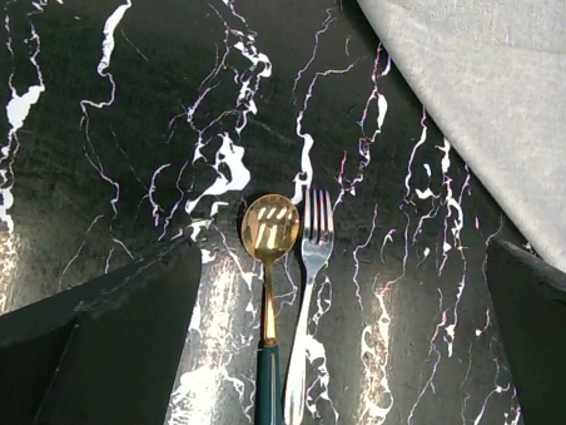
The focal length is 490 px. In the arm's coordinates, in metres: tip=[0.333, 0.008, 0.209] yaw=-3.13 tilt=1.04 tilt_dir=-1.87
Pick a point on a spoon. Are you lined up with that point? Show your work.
Spoon: pixel (271, 221)
Where the gripper would land if it went straight down: (209, 239)
Offset right in the picture ≈ 0.034 m
Offset up in the picture ≈ 0.013 m
Picture right, in the arm's axes = (cos(yaw), sin(yaw)) = (cos(-3.13), sin(-3.13)) = (-1.000, -0.012)
Picture up, in the arm's axes = (-sin(yaw), cos(yaw)) = (0.012, -1.000)
Move = offset right · picture right + offset up · picture up = 0.034 · (-1.000, -0.012) + 0.013 · (0.012, -1.000) = (-0.034, -0.013) m
Goal = tip + move = (0.333, 0.008) + (-0.034, -0.013) = (0.299, -0.005) m
Distance to move = √((-0.034)² + (-0.013)²) = 0.036 m
Lined up (within 0.02 m)? 0.036 ≥ 0.02, so no
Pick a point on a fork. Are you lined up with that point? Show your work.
Fork: pixel (318, 218)
Where the gripper would land if it went straight down: (209, 239)
Offset right in the picture ≈ 0.074 m
Offset up in the picture ≈ 0.016 m
Picture right, in the arm's axes = (cos(yaw), sin(yaw)) = (cos(-3.13), sin(-3.13)) = (-1.000, -0.012)
Picture up, in the arm's axes = (-sin(yaw), cos(yaw)) = (0.012, -1.000)
Move = offset right · picture right + offset up · picture up = 0.074 · (-1.000, -0.012) + 0.016 · (0.012, -1.000) = (-0.074, -0.017) m
Goal = tip + move = (0.333, 0.008) + (-0.074, -0.017) = (0.259, -0.009) m
Distance to move = √((-0.074)² + (-0.017)²) = 0.076 m
Lined up (within 0.02 m)? 0.076 ≥ 0.02, so no
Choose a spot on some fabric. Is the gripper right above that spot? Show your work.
Fabric: pixel (541, 80)
Where the gripper would land if it went straight down: (209, 239)
Offset right in the picture ≈ 0.309 m
Offset up in the picture ≈ 0.155 m
Picture right, in the arm's axes = (cos(yaw), sin(yaw)) = (cos(-3.13), sin(-3.13)) = (-1.000, -0.012)
Picture up, in the arm's axes = (-sin(yaw), cos(yaw)) = (0.012, -1.000)
Move = offset right · picture right + offset up · picture up = 0.309 · (-1.000, -0.012) + 0.155 · (0.012, -1.000) = (-0.307, -0.159) m
Goal = tip + move = (0.333, 0.008) + (-0.307, -0.159) = (0.026, -0.151) m
Distance to move = √((-0.307)² + (-0.159)²) = 0.346 m
Lined up (within 0.02 m)? 0.346 ≥ 0.02, so no
